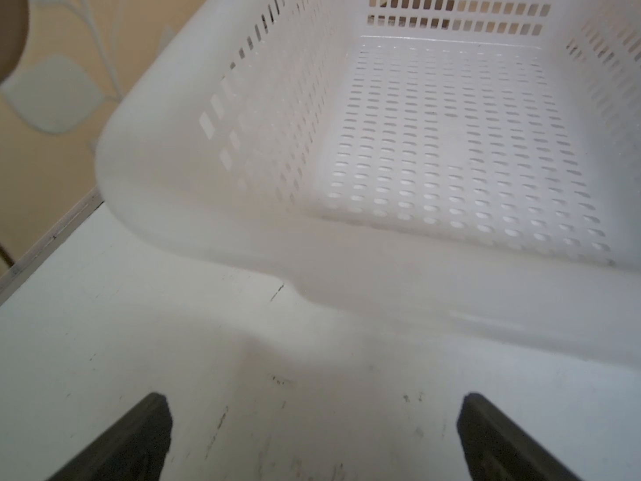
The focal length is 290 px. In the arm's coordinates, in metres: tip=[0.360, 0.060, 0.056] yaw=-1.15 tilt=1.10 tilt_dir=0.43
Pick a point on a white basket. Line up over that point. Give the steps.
White basket: pixel (461, 150)
Going straight down, the gripper lands at: (314, 431)
Gap right in the image ≈ 0.108 m
Gap up in the image ≈ 0.164 m
Image right, in the arm's axes = (cos(yaw), sin(yaw)) = (cos(-1.15), sin(-1.15)) = (0.408, -0.913)
Image up, in the arm's axes = (-sin(yaw), cos(yaw)) = (0.913, 0.408)
Move = gap right × image right + gap up × image up = 0.108 × (0.408, -0.913) + 0.164 × (0.913, 0.408) = (0.194, -0.032) m
Goal = tip + move = (0.360, 0.060) + (0.194, -0.032) = (0.554, 0.028) m
Length of the move = √(0.194² + (-0.032)²) = 0.197 m
Lined up before moving (within 0.02 m)? 0.197 ≥ 0.02, so no
